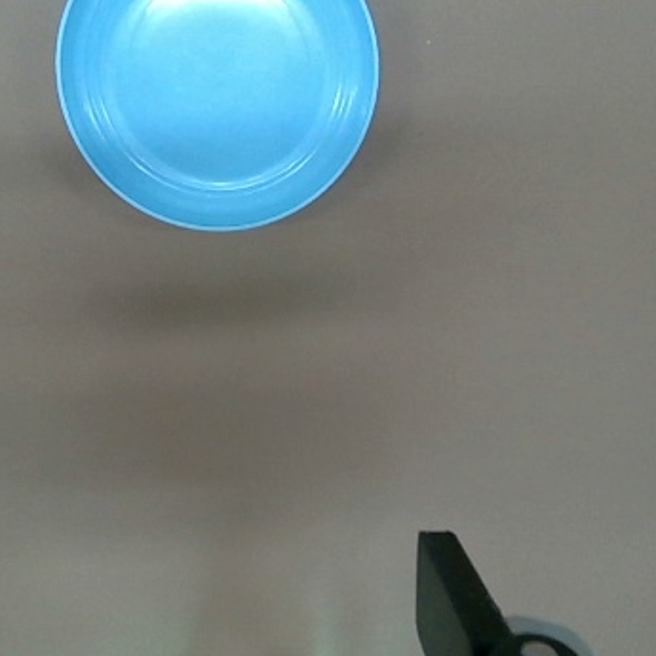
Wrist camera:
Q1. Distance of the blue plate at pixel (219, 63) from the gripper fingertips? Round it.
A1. 36 centimeters

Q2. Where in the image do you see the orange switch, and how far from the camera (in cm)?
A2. I can't tell, because I don't see any orange switch.

